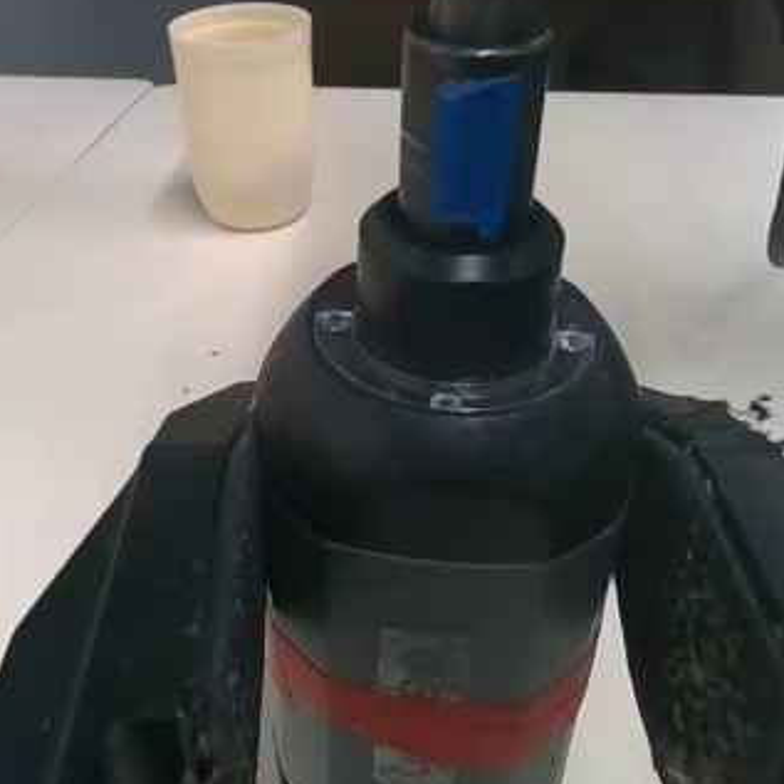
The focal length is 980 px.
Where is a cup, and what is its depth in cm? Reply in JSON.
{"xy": [243, 55], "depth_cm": 40.0}
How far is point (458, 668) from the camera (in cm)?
8.1
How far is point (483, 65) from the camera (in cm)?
6.6
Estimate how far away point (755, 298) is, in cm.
37.4
